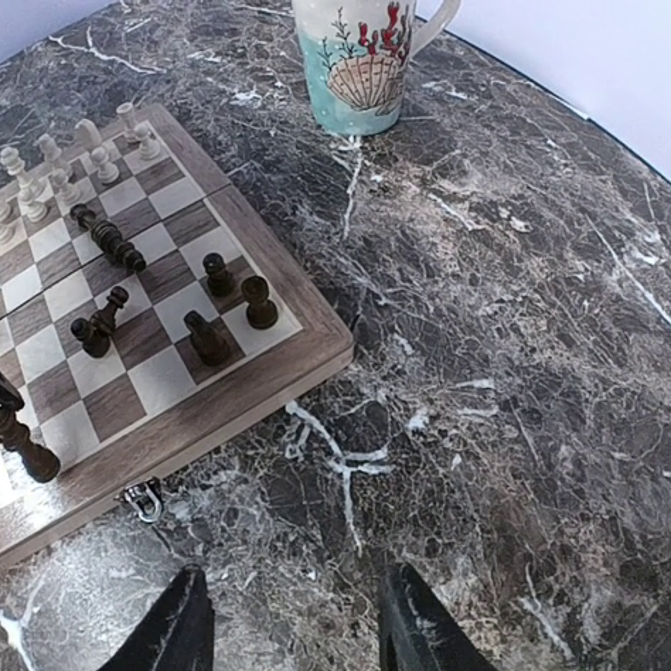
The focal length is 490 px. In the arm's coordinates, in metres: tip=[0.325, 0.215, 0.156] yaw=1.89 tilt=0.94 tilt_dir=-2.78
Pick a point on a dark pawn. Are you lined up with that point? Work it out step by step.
Dark pawn: pixel (255, 289)
Spot straight below the gripper: (316, 583)
Offset right in the image ≈ -0.026 m
Offset up in the image ≈ 0.138 m
Image right, in the arm's axes = (cos(yaw), sin(yaw)) = (cos(1.89), sin(1.89)) = (-0.314, 0.949)
Image up, in the arm's axes = (-sin(yaw), cos(yaw)) = (-0.949, -0.314)
Move = offset right × image right + offset up × image up = -0.026 × (-0.314, 0.949) + 0.138 × (-0.949, -0.314) = (-0.123, -0.068) m
Goal = tip + move = (0.325, 0.215) + (-0.123, -0.068) = (0.202, 0.147) m
Distance to move = √((-0.123)² + (-0.068)²) = 0.141 m
Lined up (within 0.02 m)? 0.141 ≥ 0.02, so no
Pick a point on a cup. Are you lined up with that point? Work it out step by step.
Cup: pixel (358, 43)
Spot straight below the gripper: (316, 583)
Offset right in the image ≈ 0.040 m
Offset up in the image ≈ 0.310 m
Image right, in the arm's axes = (cos(yaw), sin(yaw)) = (cos(1.89), sin(1.89)) = (-0.314, 0.949)
Image up, in the arm's axes = (-sin(yaw), cos(yaw)) = (-0.949, -0.314)
Move = offset right × image right + offset up × image up = 0.040 × (-0.314, 0.949) + 0.310 × (-0.949, -0.314) = (-0.307, -0.059) m
Goal = tip + move = (0.325, 0.215) + (-0.307, -0.059) = (0.018, 0.156) m
Distance to move = √((-0.307)² + (-0.059)²) = 0.313 m
Lined up (within 0.02 m)? 0.313 ≥ 0.02, so no
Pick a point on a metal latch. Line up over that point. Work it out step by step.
Metal latch: pixel (145, 496)
Spot straight below the gripper: (316, 583)
Offset right in the image ≈ -0.091 m
Offset up in the image ≈ 0.044 m
Image right, in the arm's axes = (cos(yaw), sin(yaw)) = (cos(1.89), sin(1.89)) = (-0.314, 0.949)
Image up, in the arm's axes = (-sin(yaw), cos(yaw)) = (-0.949, -0.314)
Move = offset right × image right + offset up × image up = -0.091 × (-0.314, 0.949) + 0.044 × (-0.949, -0.314) = (-0.013, -0.100) m
Goal = tip + move = (0.325, 0.215) + (-0.013, -0.100) = (0.312, 0.115) m
Distance to move = √((-0.013)² + (-0.100)²) = 0.101 m
Lined up before moving (within 0.02 m)? 0.101 ≥ 0.02, so no
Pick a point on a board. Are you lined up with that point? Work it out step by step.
Board: pixel (126, 416)
Spot straight below the gripper: (316, 583)
Offset right in the image ≈ -0.098 m
Offset up in the image ≈ 0.083 m
Image right, in the arm's axes = (cos(yaw), sin(yaw)) = (cos(1.89), sin(1.89)) = (-0.314, 0.949)
Image up, in the arm's axes = (-sin(yaw), cos(yaw)) = (-0.949, -0.314)
Move = offset right × image right + offset up × image up = -0.098 × (-0.314, 0.949) + 0.083 × (-0.949, -0.314) = (-0.048, -0.119) m
Goal = tip + move = (0.325, 0.215) + (-0.048, -0.119) = (0.277, 0.096) m
Distance to move = √((-0.048)² + (-0.119)²) = 0.128 m
Lined up (within 0.02 m)? 0.128 ≥ 0.02, so no
